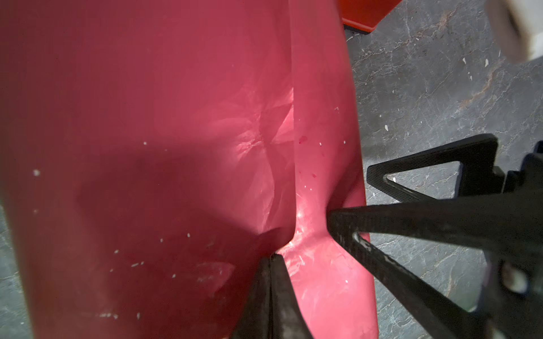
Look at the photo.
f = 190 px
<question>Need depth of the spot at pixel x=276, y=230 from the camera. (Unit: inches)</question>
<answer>3.7 in</answer>
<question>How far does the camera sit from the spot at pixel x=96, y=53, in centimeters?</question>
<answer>7.2 cm</answer>
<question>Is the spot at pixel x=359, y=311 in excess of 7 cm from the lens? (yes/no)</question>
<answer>yes</answer>
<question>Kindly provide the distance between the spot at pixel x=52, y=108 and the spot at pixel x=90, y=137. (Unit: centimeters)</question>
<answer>1.5 cm</answer>
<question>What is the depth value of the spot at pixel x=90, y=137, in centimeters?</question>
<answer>7.2 cm</answer>
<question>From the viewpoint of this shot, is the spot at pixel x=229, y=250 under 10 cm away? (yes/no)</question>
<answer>yes</answer>
